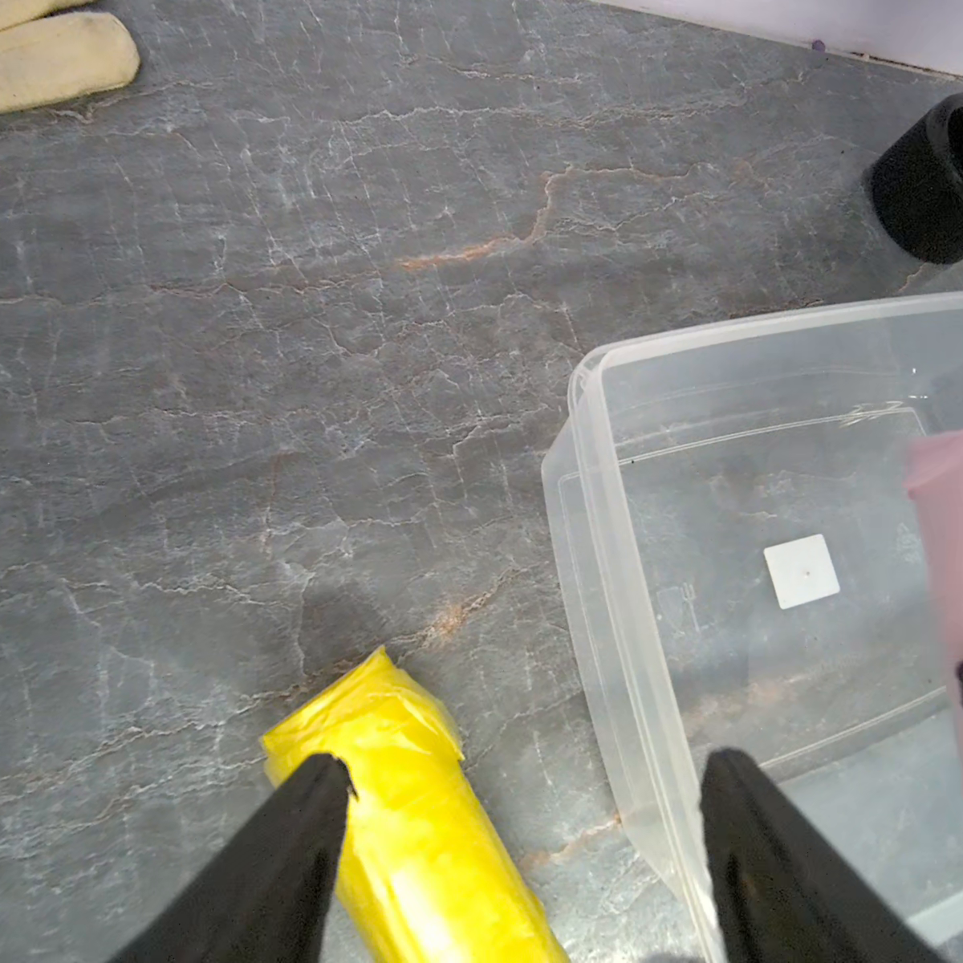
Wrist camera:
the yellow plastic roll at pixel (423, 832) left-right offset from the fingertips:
left 31 millimeters
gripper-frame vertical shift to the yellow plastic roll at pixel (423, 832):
down 93 millimeters
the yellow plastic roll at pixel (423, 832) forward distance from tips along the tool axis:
48 millimeters
